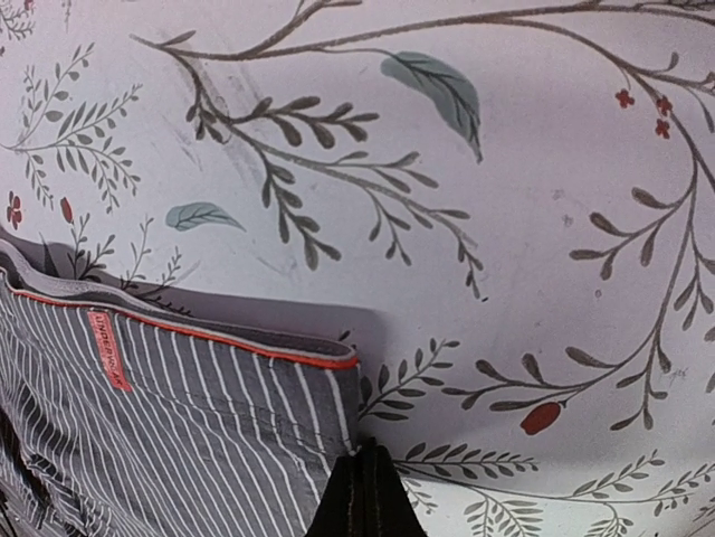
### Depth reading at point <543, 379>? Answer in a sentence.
Point <543, 379> lies at roughly 7.8 centimeters from the camera.

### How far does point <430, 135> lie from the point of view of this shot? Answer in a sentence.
Point <430, 135> is at a depth of 7.2 centimeters.

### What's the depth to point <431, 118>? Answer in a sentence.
From the viewpoint of this photo, point <431, 118> is 7.1 centimeters away.

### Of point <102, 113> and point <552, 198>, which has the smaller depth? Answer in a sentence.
Between point <102, 113> and point <552, 198>, the one more in the foreground is point <552, 198>.

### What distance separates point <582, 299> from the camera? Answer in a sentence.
The distance between the lens and point <582, 299> is 7.2 centimeters.

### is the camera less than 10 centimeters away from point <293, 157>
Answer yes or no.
yes

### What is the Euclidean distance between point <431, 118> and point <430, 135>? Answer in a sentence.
The direct distance between point <431, 118> and point <430, 135> works out to 0.4 centimeters.

